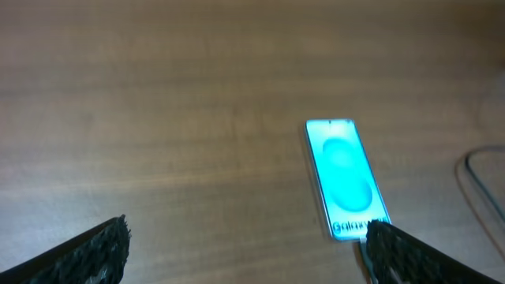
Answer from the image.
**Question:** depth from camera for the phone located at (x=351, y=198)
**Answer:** Around 11.2 in

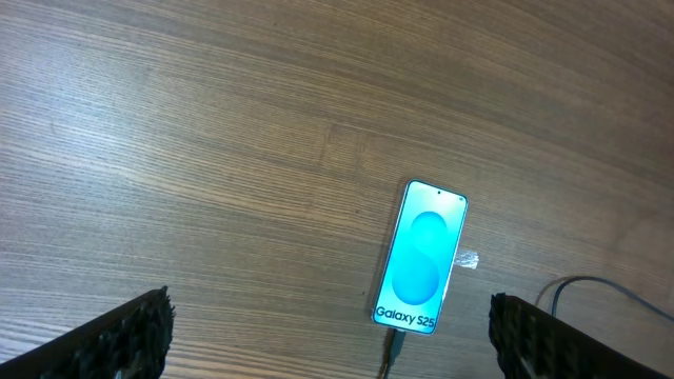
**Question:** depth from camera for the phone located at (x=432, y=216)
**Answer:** Around 13.6 in

